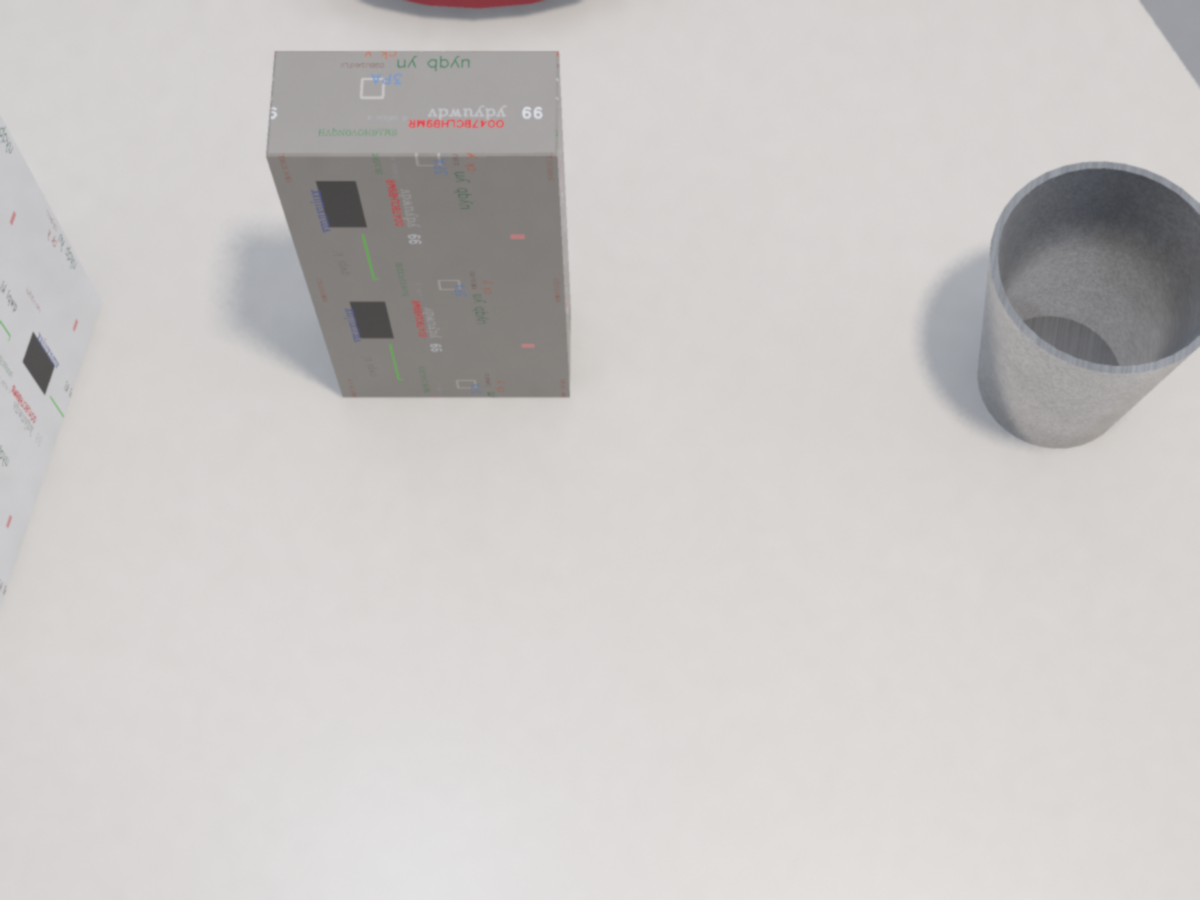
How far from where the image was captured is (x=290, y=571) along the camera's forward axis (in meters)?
0.750

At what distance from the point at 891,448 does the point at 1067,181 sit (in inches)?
5.11

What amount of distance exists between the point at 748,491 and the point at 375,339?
161 millimetres

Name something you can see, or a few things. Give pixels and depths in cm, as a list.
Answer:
- cup (1088, 299): 77.2 cm

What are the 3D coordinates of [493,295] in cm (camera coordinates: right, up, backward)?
(-3.9, 5.7, -69.5)

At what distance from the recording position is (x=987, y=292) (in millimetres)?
708

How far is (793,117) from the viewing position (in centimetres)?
83.0

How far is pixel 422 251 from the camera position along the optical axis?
66.4cm

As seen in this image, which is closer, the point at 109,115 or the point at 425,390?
the point at 425,390

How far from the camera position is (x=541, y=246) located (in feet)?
2.166

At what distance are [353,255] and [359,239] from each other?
0.47 inches

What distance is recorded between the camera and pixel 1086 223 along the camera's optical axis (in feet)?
2.405

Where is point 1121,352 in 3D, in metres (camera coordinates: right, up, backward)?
(0.214, 0.040, -0.775)

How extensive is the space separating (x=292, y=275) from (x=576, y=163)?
132mm

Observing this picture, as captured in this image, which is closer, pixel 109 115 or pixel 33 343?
pixel 33 343

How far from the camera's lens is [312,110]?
2.008ft

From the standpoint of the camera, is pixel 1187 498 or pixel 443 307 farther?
pixel 1187 498

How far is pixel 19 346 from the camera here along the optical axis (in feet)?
2.353
